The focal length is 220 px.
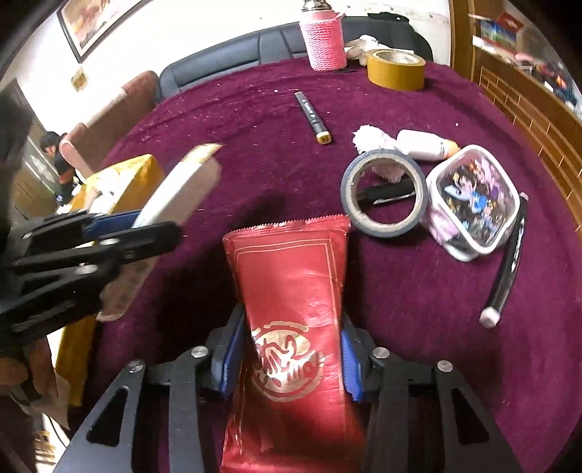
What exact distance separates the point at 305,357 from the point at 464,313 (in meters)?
0.108

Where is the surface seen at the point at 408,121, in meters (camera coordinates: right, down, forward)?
(0.149, -0.160, 0.212)

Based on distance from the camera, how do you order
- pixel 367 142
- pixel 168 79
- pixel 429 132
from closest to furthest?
pixel 367 142 < pixel 429 132 < pixel 168 79

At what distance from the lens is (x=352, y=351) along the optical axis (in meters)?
0.082

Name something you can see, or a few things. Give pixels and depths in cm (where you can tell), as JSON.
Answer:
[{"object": "clear cartoon pouch", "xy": [473, 200]}, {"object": "pink knitted cup", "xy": [326, 40]}, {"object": "grey tape roll", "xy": [382, 193], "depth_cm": 15.7}, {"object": "black marker", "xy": [313, 118], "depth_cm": 22.1}, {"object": "red foil packet", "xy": [291, 277], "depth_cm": 11.4}]

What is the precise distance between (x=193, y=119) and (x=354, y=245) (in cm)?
38.5

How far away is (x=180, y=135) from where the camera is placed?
1.058 ft

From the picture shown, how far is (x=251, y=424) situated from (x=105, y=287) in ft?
0.361

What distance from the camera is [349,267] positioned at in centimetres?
14.3

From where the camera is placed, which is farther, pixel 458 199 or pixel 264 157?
pixel 264 157

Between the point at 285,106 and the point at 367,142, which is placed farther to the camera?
the point at 285,106

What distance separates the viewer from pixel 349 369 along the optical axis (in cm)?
7.9

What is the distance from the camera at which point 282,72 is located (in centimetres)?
37.8

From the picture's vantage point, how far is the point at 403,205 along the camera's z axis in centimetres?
15.6

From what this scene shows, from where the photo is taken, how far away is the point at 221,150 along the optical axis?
0.252 metres

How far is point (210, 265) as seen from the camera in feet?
0.554

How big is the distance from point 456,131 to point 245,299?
301mm

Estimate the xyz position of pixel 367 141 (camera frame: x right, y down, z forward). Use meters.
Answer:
(0.064, -0.087, 0.155)
